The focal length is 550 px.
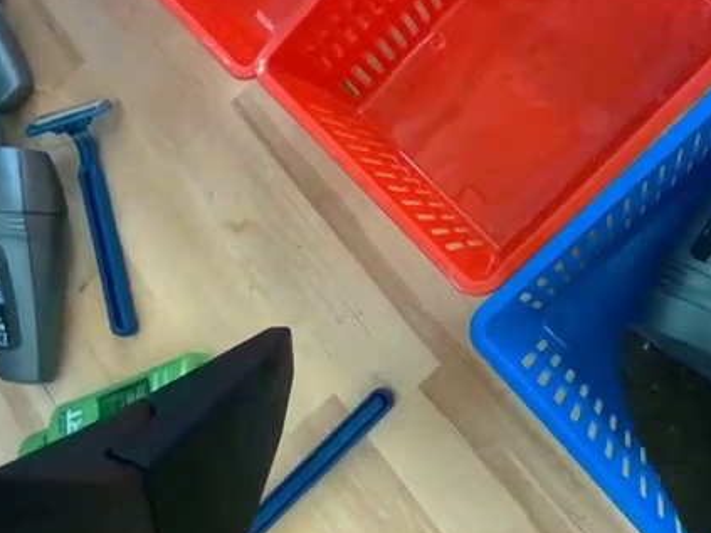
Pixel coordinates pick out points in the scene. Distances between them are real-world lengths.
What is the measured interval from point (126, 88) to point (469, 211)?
0.19 metres

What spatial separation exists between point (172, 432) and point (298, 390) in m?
0.18

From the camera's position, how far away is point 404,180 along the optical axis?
0.21 meters

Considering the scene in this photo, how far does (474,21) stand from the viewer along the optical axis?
222 mm

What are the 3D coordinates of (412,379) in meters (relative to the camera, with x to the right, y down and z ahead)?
(0.024, 0.046, 0.224)

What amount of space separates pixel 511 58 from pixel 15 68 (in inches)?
9.91

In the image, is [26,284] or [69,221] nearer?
[26,284]

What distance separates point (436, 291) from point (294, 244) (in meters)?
0.07

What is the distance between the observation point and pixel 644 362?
10.0cm

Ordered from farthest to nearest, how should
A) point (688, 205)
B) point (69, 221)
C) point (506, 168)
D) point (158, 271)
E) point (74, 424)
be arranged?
point (69, 221) → point (158, 271) → point (74, 424) → point (506, 168) → point (688, 205)

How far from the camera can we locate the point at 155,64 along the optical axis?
28.3cm

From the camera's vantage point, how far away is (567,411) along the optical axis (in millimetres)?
159

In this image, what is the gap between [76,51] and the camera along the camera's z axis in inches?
11.88

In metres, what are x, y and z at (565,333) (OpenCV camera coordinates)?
(0.079, 0.025, 0.199)

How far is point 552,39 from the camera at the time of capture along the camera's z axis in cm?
21.0

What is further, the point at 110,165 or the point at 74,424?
the point at 110,165

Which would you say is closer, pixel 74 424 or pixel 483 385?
pixel 483 385

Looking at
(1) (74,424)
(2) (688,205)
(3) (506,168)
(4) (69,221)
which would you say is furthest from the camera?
(4) (69,221)

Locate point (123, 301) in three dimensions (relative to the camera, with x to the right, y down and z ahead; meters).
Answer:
(-0.109, 0.017, 0.272)

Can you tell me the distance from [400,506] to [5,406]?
0.704 ft

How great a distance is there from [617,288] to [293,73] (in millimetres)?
143

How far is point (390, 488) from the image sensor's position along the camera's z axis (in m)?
0.22

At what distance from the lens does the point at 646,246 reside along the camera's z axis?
191mm
